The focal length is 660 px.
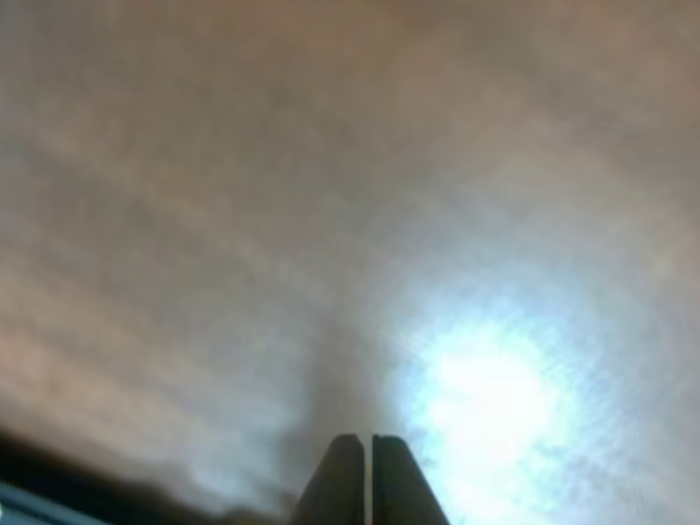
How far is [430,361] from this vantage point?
303 mm

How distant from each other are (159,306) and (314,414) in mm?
88

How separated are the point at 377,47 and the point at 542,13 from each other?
0.203ft

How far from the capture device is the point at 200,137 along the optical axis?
25.5 centimetres

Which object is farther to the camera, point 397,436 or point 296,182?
point 397,436

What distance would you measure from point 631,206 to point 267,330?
0.16 meters

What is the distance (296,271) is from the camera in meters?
0.28

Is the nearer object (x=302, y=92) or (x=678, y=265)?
(x=302, y=92)

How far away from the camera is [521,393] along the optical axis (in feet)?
1.02

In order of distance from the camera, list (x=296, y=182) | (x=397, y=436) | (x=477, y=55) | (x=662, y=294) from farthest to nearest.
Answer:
(x=397, y=436)
(x=662, y=294)
(x=296, y=182)
(x=477, y=55)

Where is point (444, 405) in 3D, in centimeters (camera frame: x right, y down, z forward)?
(4.5, 6.7, 31.4)

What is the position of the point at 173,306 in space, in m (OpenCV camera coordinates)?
(-0.076, 0.019, 0.289)

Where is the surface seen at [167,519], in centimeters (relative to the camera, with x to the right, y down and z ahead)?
(-9.1, 12.9, 34.3)

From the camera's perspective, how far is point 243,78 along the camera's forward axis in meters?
0.24

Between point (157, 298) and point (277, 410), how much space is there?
0.08 metres

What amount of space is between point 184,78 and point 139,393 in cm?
14.8

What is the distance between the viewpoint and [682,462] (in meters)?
0.33

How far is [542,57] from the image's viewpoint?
9.54 inches

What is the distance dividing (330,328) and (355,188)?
0.219 feet

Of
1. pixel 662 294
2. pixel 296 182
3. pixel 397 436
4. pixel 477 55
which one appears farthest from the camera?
pixel 397 436

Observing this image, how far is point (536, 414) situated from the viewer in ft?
1.04

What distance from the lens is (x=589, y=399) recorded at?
0.31m
